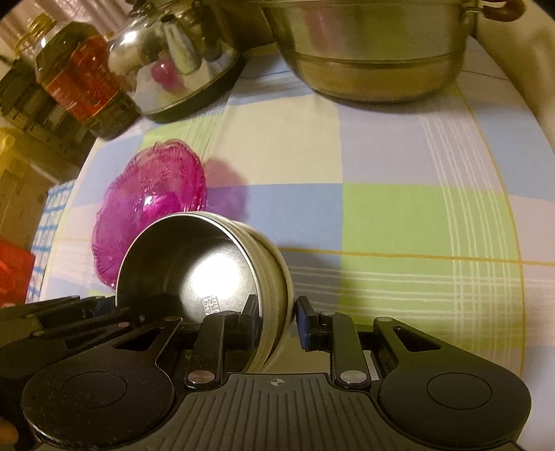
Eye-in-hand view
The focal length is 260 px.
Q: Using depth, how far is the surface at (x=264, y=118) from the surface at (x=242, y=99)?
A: 7.2 cm
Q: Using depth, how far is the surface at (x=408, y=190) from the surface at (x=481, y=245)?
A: 8.7 cm
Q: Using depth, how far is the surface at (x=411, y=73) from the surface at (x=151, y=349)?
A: 29.6 cm
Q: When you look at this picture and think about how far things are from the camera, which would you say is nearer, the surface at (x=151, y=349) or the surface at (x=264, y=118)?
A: The surface at (x=151, y=349)
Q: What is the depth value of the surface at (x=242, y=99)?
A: 35.0 cm
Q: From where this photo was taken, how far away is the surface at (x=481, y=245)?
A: 17.6 cm
